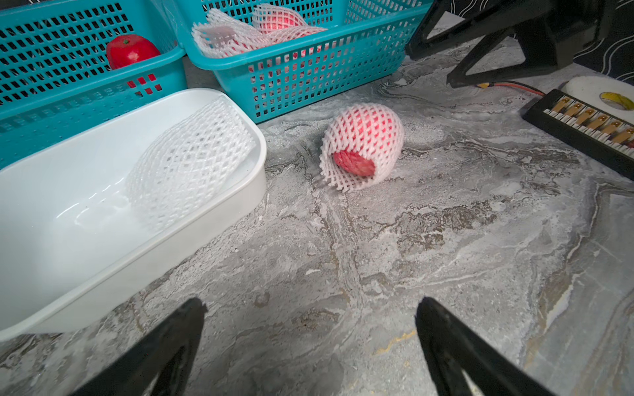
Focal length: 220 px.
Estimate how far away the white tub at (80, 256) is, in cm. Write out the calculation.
True span ≈ 16.5 cm
Edges: (84, 132), (151, 281)
Apparent span = √((151 - 84)² + (281 - 132)²) = 163 px
Distance = focal length · true span / apparent span = 220 · 16.5 / 163 = 22.3 cm
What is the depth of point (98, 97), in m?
0.224
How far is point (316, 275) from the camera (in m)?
0.212
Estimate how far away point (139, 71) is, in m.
0.220
